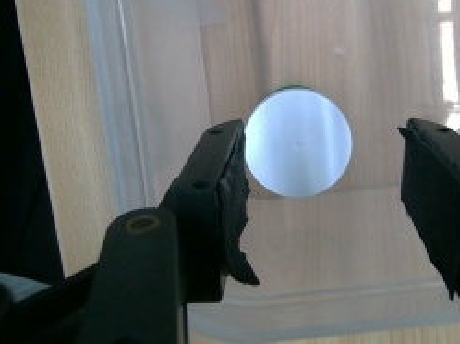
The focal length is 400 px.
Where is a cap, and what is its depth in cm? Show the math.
Location: (298, 143)
Edge pixels: (298, 87), (298, 196)
Size in the image = 196 − 87 = 109 px
True size ≈ 4.0 cm
Distance from the camera = focal length × true size / size in the image = 400 × 4.0 / 109 = 14.7 cm
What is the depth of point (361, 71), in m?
0.201
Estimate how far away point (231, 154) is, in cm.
8.7
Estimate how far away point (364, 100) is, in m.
0.203
